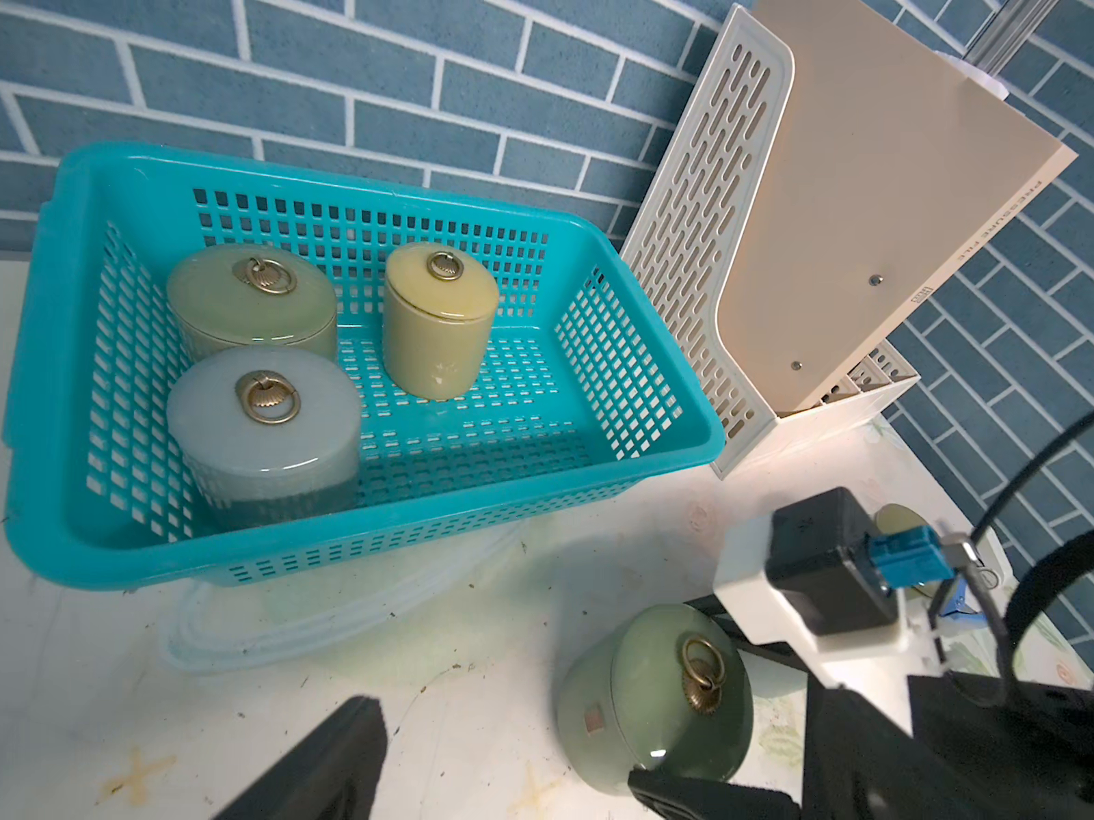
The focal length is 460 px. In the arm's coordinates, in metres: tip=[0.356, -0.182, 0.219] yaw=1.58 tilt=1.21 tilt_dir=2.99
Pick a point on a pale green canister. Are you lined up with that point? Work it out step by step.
Pale green canister: at (254, 298)
Where the gripper would land if it went straight down: (444, 794)
Gap right in the picture ≈ -0.161 m
Gap up in the picture ≈ 0.197 m
Picture right, in the arm's axes = (cos(yaw), sin(yaw)) = (cos(1.58), sin(1.58)) = (-0.009, 1.000)
Picture up, in the arm's axes = (-sin(yaw), cos(yaw)) = (-1.000, -0.009)
Move = gap right × picture right + gap up × picture up = -0.161 × (-0.009, 1.000) + 0.197 × (-1.000, -0.009) = (-0.196, -0.163) m
Goal = tip + move = (0.356, -0.182) + (-0.196, -0.163) = (0.160, -0.345) m
Distance to move = √((-0.196)² + (-0.163)²) = 0.255 m
Lined up (within 0.02 m)? 0.255 ≥ 0.02, so no
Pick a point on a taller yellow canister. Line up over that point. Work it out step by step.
Taller yellow canister: at (439, 320)
Where the gripper would land if it went straight down: (444, 794)
Gap right in the picture ≈ -0.069 m
Gap up in the picture ≈ 0.241 m
Picture right, in the arm's axes = (cos(yaw), sin(yaw)) = (cos(1.58), sin(1.58)) = (-0.009, 1.000)
Picture up, in the arm's axes = (-sin(yaw), cos(yaw)) = (-1.000, -0.009)
Move = gap right × picture right + gap up × picture up = -0.069 × (-0.009, 1.000) + 0.241 × (-1.000, -0.009) = (-0.240, -0.071) m
Goal = tip + move = (0.356, -0.182) + (-0.240, -0.071) = (0.116, -0.253) m
Distance to move = √((-0.240)² + (-0.071)²) = 0.250 m
Lined up before the move (within 0.02 m)? 0.250 ≥ 0.02, so no
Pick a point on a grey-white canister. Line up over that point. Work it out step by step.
Grey-white canister: at (264, 426)
Where the gripper would land if it went straight down: (444, 794)
Gap right in the picture ≈ -0.125 m
Gap up in the picture ≈ 0.122 m
Picture right, in the arm's axes = (cos(yaw), sin(yaw)) = (cos(1.58), sin(1.58)) = (-0.009, 1.000)
Picture up, in the arm's axes = (-sin(yaw), cos(yaw)) = (-1.000, -0.009)
Move = gap right × picture right + gap up × picture up = -0.125 × (-0.009, 1.000) + 0.122 × (-1.000, -0.009) = (-0.121, -0.126) m
Goal = tip + move = (0.356, -0.182) + (-0.121, -0.126) = (0.235, -0.308) m
Distance to move = √((-0.121)² + (-0.126)²) = 0.175 m
Lined up before the move (within 0.02 m)? 0.175 ≥ 0.02, so no
